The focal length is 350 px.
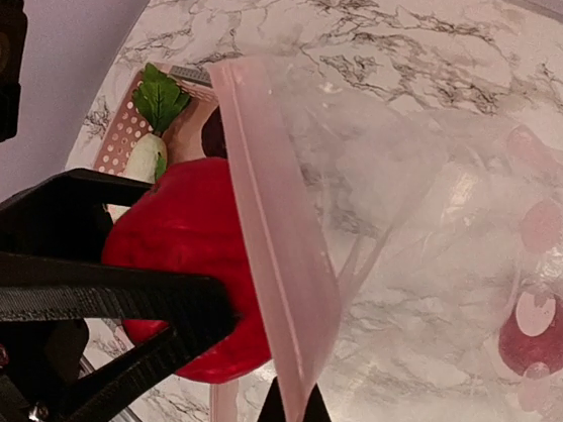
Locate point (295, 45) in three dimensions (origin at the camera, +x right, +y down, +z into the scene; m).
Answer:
(0.017, -0.203, 0.397)

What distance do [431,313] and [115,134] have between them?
40.7 cm

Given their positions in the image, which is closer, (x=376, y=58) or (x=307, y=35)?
(x=376, y=58)

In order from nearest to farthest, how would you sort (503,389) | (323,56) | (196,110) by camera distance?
(503,389) < (323,56) < (196,110)

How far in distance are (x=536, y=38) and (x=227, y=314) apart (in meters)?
0.415

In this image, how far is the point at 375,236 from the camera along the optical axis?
0.317m

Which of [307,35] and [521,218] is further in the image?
[307,35]

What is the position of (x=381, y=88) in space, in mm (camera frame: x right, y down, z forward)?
(107, -131, 347)

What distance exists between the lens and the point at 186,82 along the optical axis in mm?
371

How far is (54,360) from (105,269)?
2.17 inches

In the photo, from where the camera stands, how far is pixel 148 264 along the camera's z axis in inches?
3.56

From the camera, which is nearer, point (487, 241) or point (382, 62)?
point (487, 241)

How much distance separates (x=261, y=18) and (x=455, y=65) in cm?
26.2

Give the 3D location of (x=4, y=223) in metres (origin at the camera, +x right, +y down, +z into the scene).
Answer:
(-0.095, 0.004, 0.094)

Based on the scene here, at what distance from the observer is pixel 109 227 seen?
0.498ft

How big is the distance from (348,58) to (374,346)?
1.008 ft

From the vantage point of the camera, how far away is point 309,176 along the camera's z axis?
33.8 centimetres

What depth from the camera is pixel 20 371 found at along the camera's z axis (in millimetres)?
69

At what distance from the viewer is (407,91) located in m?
0.335

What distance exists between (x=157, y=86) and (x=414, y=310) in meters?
0.378

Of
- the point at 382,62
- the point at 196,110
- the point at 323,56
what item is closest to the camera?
the point at 382,62

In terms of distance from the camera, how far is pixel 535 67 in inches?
11.00

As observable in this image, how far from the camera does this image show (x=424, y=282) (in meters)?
0.294
